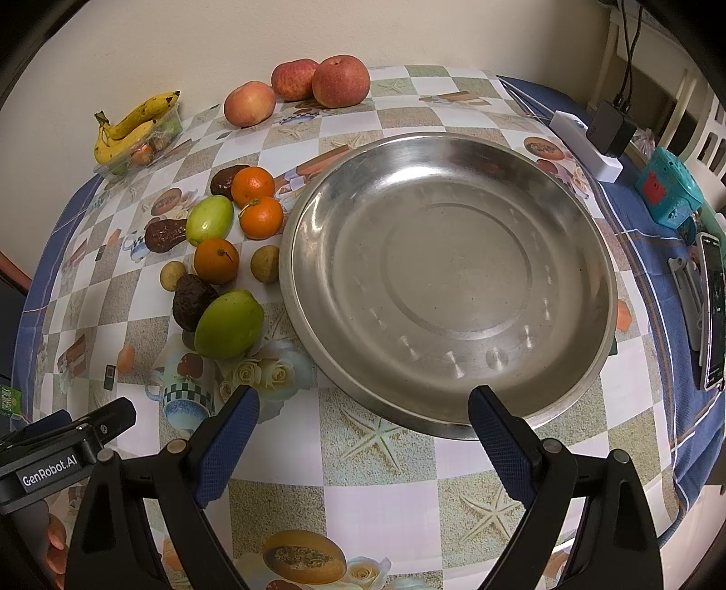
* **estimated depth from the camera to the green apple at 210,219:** 7.7 inches
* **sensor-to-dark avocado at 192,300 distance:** 6.6 inches
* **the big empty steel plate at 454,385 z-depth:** 6.2 inches
